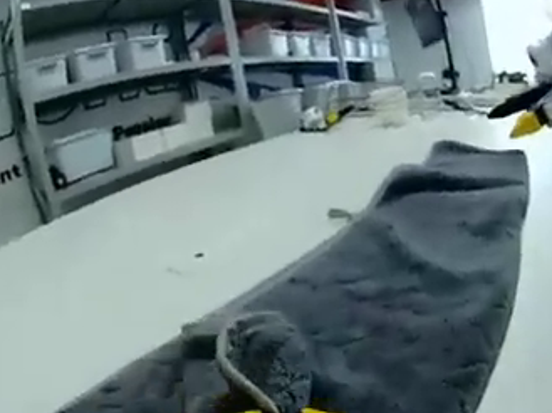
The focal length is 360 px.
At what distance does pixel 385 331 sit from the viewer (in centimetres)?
18.8

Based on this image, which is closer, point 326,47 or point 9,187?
point 9,187

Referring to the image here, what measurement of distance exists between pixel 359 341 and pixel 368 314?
1.05 inches

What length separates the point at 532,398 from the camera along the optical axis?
117 mm

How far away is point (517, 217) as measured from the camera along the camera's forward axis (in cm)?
29.6

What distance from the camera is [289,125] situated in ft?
9.164

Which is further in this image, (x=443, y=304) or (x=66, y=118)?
(x=66, y=118)

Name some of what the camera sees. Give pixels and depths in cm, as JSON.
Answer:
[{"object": "white table", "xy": [71, 341], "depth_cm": 23.8}, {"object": "grey towel", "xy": [406, 289], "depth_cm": 22.3}]

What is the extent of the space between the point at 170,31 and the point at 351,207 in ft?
9.917

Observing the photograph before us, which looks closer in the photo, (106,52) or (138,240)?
(138,240)

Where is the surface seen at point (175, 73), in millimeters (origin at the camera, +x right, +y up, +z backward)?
(-811, 1108, -2695)

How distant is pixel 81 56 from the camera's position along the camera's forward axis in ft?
5.914

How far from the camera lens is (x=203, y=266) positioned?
332 millimetres

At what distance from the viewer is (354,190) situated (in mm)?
480

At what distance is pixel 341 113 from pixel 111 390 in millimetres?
1266

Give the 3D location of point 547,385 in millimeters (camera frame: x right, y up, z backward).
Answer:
(135, -82, -120)

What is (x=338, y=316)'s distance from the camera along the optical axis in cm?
21.2

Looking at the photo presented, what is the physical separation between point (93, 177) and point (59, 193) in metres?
0.246
